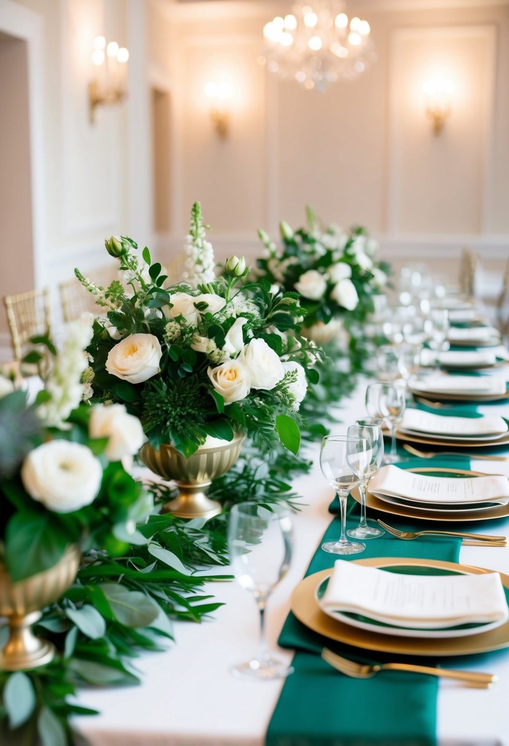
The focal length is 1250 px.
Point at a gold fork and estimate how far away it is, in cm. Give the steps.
Location: (407, 667)
Edges: (324, 659), (495, 680)
Span in the image = sqrt((495 - 324)^2 + (680 - 659)^2) = 172 px
Actual span ≈ 19.1 cm
Depth = focal length * actual span / span in the image = 1250 * 19.1 / 172 = 138.8 cm
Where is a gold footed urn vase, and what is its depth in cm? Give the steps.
Location: (193, 474)
Edges: (163, 478), (237, 458)
Span in the image = sqrt((237 - 163)^2 + (478 - 458)^2) = 77 px
Actual span ≈ 11.5 cm
Depth = focal length * actual span / span in the image = 1250 * 11.5 / 77 = 186.7 cm
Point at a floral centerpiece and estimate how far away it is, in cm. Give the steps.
Location: (199, 348)
Edges: (76, 272), (298, 408)
Span in the image = sqrt((298 - 76)^2 + (408 - 272)^2) = 260 px
Actual span ≈ 37.5 cm
Depth = focal length * actual span / span in the image = 1250 * 37.5 / 260 = 180.3 cm
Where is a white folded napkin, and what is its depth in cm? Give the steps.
Location: (415, 597)
Edges: (325, 591), (506, 604)
Span in the image = sqrt((506 - 325)^2 + (604 - 591)^2) = 181 px
Actual span ≈ 21.5 cm
Depth = focal length * actual span / span in the image = 1250 * 21.5 / 181 = 148.5 cm
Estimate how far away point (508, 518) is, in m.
1.84
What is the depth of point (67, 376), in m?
1.32
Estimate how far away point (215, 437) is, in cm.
176.3
